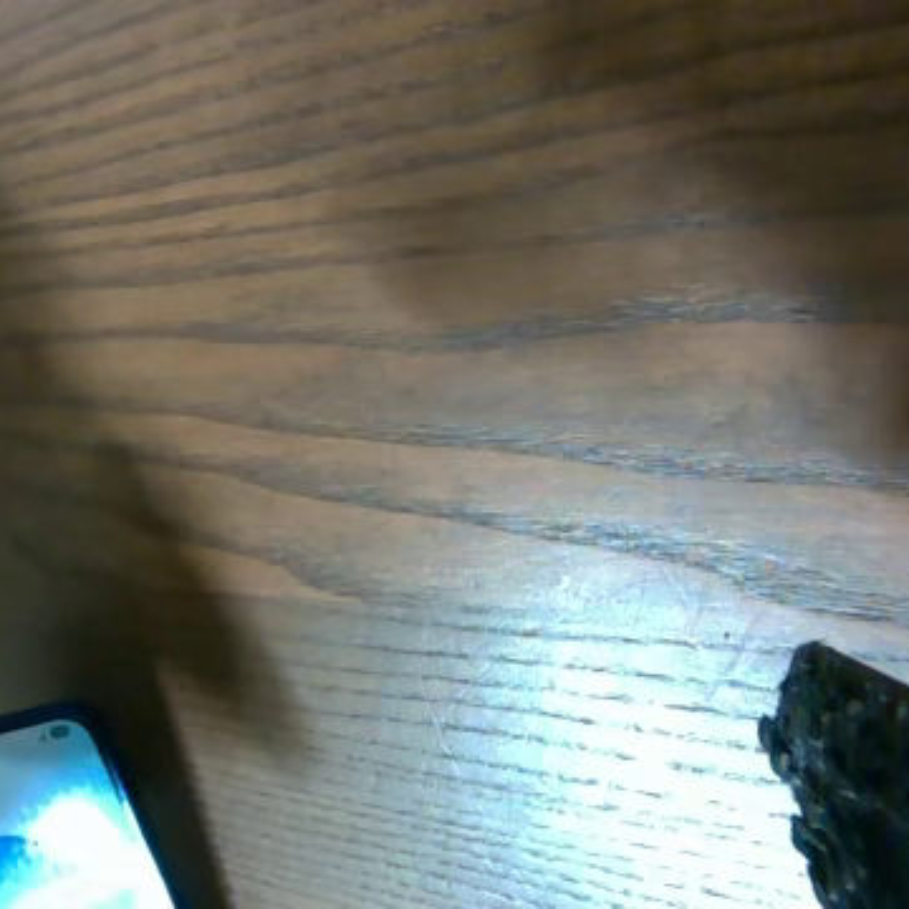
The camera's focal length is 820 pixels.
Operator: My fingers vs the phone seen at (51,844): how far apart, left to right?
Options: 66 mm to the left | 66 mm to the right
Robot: 66 mm to the left
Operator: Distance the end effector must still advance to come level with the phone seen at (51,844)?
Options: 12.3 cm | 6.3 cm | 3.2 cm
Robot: 6.3 cm
